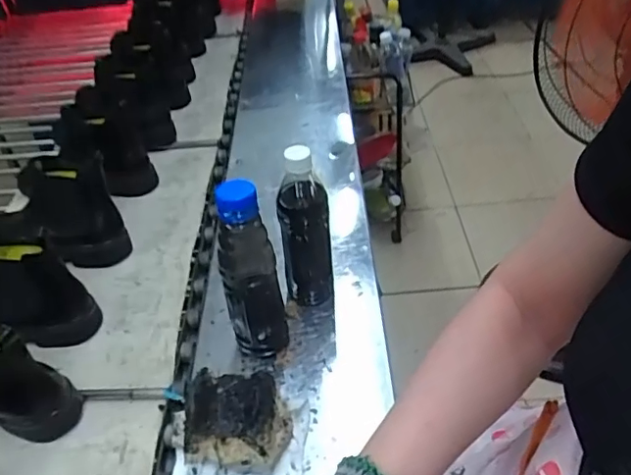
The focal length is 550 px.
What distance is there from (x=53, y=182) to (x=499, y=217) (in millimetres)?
1510

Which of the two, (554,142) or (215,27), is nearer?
(215,27)

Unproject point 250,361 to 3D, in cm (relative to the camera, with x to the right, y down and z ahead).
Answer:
(-7.6, 14.5, 64.6)

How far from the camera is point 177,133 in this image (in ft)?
3.615

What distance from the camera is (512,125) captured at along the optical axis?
200.2 centimetres

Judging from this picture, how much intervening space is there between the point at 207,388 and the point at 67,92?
41.73 inches

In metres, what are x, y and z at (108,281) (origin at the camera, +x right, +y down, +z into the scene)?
(-0.304, 0.064, 0.810)

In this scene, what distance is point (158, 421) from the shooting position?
0.628 meters

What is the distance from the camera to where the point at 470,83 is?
2406mm

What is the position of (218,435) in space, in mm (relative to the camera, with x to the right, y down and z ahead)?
(-89, 182, 510)

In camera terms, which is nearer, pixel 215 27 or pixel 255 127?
pixel 255 127

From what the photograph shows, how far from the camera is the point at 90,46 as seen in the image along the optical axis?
1.523m

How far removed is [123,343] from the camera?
71.6 centimetres

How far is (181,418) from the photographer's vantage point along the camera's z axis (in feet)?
1.856

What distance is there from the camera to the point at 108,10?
5.550ft

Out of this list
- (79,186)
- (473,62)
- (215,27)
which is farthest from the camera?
(473,62)

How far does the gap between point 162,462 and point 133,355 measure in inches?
6.38

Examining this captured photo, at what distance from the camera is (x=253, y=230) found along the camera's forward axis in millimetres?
549

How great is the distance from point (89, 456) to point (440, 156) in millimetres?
1518

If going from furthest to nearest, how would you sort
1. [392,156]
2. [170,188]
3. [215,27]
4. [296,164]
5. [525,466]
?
1. [392,156]
2. [215,27]
3. [170,188]
4. [296,164]
5. [525,466]

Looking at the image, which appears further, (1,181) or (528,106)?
(528,106)

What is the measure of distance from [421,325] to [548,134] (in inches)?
37.43

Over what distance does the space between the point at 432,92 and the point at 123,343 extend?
1.984 meters
